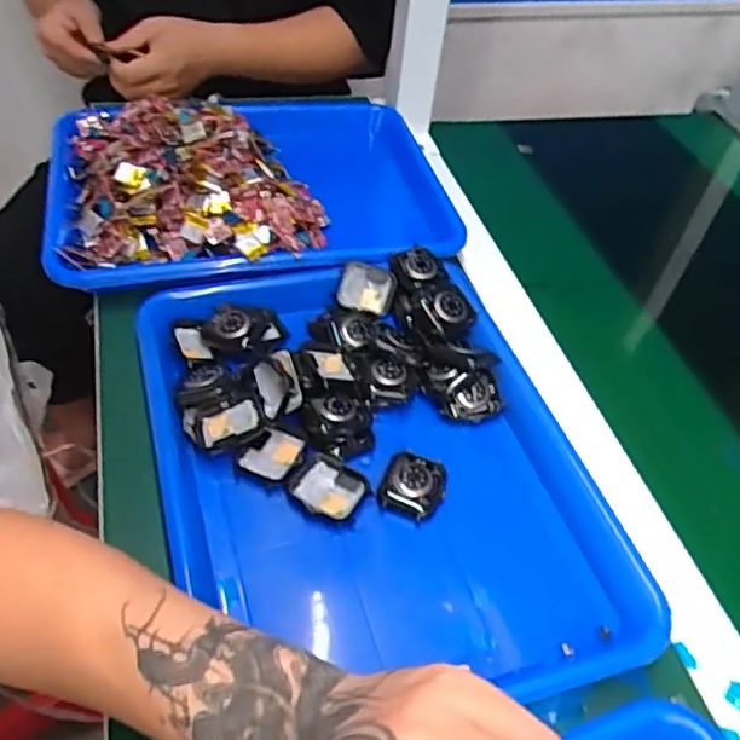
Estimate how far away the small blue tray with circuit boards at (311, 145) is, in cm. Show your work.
Endpoints: (42, 235), (458, 214)
Physical size: about 38.3 cm
Size in pixels = sqrt((458 - 42)^2 + (235 - 214)^2) = 417 px
Focal length: about 710 px
Depth = focal length * physical size / size in pixels = 710 * 38.3 / 417 = 65.2 cm
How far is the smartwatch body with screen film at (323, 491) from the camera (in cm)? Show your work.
Endpoints: (295, 470), (357, 508)
Physical size: about 4.6 cm
Size in pixels = sqrt((357 - 295)^2 + (508 - 470)^2) = 73 px
Depth = focal length * physical size / size in pixels = 710 * 4.6 / 73 = 44.7 cm
